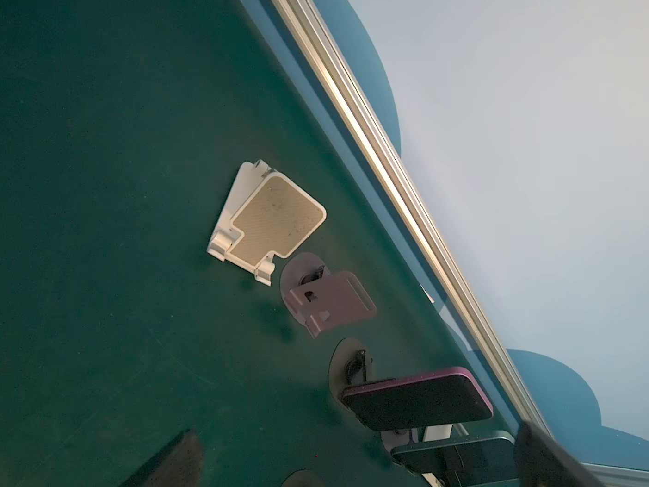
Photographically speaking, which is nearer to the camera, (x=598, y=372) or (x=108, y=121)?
(x=108, y=121)

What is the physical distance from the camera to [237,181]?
344 millimetres

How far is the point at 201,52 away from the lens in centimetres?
36.7

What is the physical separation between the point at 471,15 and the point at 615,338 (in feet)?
1.61

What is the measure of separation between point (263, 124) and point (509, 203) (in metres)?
0.34

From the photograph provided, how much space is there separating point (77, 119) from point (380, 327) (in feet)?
1.28

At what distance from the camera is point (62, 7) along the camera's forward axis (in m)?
0.29

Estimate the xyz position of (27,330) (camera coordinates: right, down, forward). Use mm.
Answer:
(-188, 52, 217)

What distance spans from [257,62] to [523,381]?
0.66 m

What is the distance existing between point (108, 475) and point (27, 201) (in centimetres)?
18.3

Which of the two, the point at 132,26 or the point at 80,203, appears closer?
the point at 80,203

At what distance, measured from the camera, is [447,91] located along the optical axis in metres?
0.38

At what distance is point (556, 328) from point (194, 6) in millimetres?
667

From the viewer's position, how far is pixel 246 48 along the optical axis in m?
0.41

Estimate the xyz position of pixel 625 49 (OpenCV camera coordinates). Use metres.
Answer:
(0.291, -0.175, 0.282)

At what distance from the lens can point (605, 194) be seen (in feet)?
1.15

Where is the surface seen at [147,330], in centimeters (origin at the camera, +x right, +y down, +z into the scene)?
(-13.8, 6.5, 25.9)

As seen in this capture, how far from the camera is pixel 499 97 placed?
1.165 ft

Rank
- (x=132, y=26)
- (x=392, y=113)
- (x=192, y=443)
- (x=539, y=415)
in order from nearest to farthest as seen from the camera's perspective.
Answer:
(x=192, y=443)
(x=132, y=26)
(x=392, y=113)
(x=539, y=415)

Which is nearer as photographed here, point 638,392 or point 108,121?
point 108,121

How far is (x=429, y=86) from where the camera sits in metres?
0.39

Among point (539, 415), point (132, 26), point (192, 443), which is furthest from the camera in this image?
point (539, 415)

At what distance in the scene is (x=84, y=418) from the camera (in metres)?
0.22
